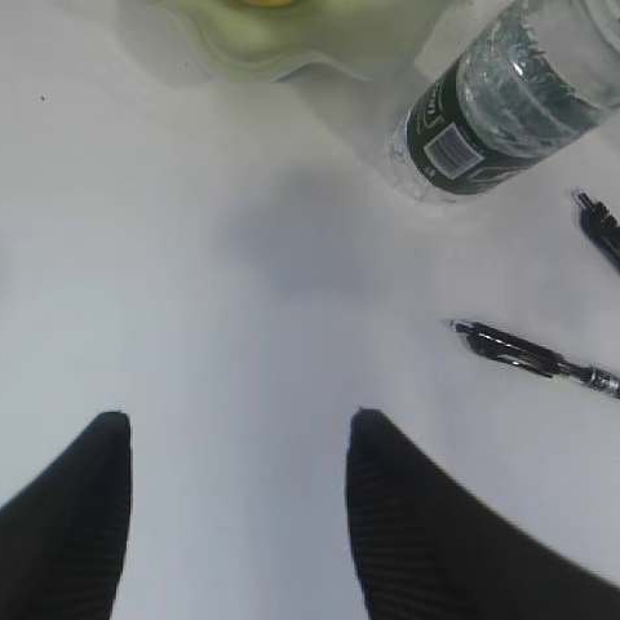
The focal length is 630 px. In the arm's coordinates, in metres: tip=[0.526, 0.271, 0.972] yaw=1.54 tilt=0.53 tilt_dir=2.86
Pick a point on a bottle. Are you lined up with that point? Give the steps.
Bottle: at (554, 65)
Going straight down, the gripper lands at: (177, 410)
Offset right in the image: about 0.123 m
Offset up in the image: about 0.126 m
Image right, in the arm's axes = (cos(yaw), sin(yaw)) = (cos(1.54), sin(1.54)) = (0.031, 1.000)
Image up, in the arm's axes = (-sin(yaw), cos(yaw)) = (-1.000, 0.031)
Move = offset right * image right + offset up * image up = 0.123 * (0.031, 1.000) + 0.126 * (-1.000, 0.031) = (-0.122, 0.127) m
Goal = tip + move = (0.526, 0.271) + (-0.122, 0.127) = (0.404, 0.398) m
Length of the move = sqrt((-0.122)^2 + 0.127^2) = 0.176 m
Lined up (within 0.02 m)? 0.176 >= 0.02, so no
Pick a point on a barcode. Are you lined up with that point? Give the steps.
Barcode: at (448, 149)
Going straight down, the gripper lands at: (177, 410)
Offset right in the image: about 0.119 m
Offset up in the image: about 0.121 m
Image right, in the arm's axes = (cos(yaw), sin(yaw)) = (cos(1.54), sin(1.54)) = (0.031, 1.000)
Image up, in the arm's axes = (-sin(yaw), cos(yaw)) = (-1.000, 0.031)
Move = offset right * image right + offset up * image up = 0.119 * (0.031, 1.000) + 0.121 * (-1.000, 0.031) = (-0.117, 0.123) m
Goal = tip + move = (0.526, 0.271) + (-0.117, 0.123) = (0.409, 0.394) m
Length of the move = sqrt((-0.117)^2 + 0.123^2) = 0.170 m
Lined up (within 0.02 m)? 0.170 >= 0.02, so no
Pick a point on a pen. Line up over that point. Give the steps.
Pen: at (488, 342)
Going straight down, the gripper lands at: (177, 410)
Offset right in the image: about 0.163 m
Offset up in the image: about 0.036 m
Image right, in the arm's axes = (cos(yaw), sin(yaw)) = (cos(1.54), sin(1.54)) = (0.031, 1.000)
Image up, in the arm's axes = (-sin(yaw), cos(yaw)) = (-1.000, 0.031)
Move = offset right * image right + offset up * image up = 0.163 * (0.031, 1.000) + 0.036 * (-1.000, 0.031) = (-0.031, 0.164) m
Goal = tip + move = (0.526, 0.271) + (-0.031, 0.164) = (0.495, 0.435) m
Length of the move = sqrt((-0.031)^2 + 0.164^2) = 0.167 m
Lined up to begin with (within 0.02 m)? 0.167 >= 0.02, so no
